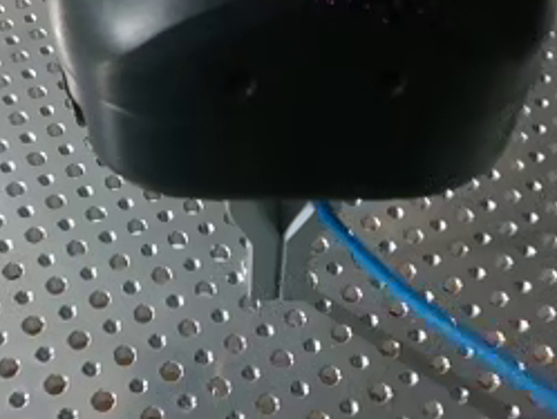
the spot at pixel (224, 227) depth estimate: 12.2 in.
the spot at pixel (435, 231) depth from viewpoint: 12.6 in.
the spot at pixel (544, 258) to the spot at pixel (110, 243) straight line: 7.7 in.
